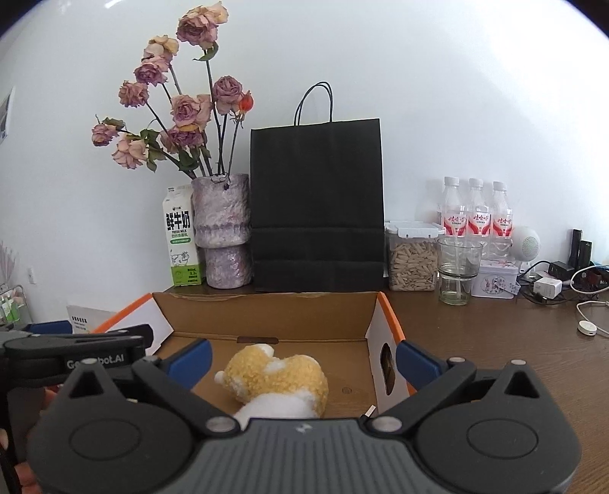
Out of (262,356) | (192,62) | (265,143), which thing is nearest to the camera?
(262,356)

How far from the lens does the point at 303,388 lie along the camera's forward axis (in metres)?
0.208

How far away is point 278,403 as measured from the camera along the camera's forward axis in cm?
19.4

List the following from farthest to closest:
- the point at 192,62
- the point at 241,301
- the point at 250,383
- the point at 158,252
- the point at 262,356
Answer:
the point at 158,252
the point at 192,62
the point at 241,301
the point at 262,356
the point at 250,383

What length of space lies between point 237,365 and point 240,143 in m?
0.529

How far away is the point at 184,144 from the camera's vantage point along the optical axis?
44.0cm

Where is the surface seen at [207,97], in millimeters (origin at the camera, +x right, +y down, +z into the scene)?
(-173, -313, 408)

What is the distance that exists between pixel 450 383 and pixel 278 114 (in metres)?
0.635

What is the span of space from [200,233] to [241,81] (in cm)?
38.0

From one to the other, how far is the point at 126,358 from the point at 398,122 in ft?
2.031

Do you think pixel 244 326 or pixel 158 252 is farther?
pixel 158 252

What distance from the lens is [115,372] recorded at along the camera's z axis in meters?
0.076

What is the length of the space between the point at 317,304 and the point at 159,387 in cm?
29.4

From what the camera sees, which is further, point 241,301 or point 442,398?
point 241,301

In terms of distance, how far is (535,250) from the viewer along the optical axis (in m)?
0.479

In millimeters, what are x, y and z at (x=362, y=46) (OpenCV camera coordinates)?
(129, -515, 476)

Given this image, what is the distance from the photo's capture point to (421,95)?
19.35 inches

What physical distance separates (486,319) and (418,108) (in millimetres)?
452

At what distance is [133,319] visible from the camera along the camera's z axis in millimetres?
321

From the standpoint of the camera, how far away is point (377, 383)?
0.882 ft

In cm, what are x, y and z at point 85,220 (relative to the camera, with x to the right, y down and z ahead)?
(-77.1, -19.0, 76.1)

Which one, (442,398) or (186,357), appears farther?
(186,357)

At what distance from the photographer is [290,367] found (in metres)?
0.224
